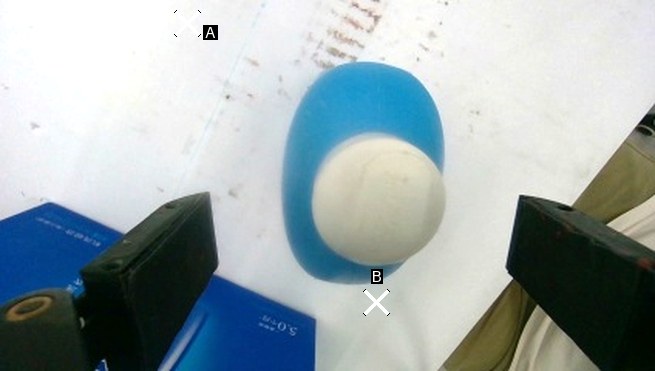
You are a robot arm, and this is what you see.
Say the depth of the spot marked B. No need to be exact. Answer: approx. 30 cm
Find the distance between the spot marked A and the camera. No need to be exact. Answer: approx. 24 cm
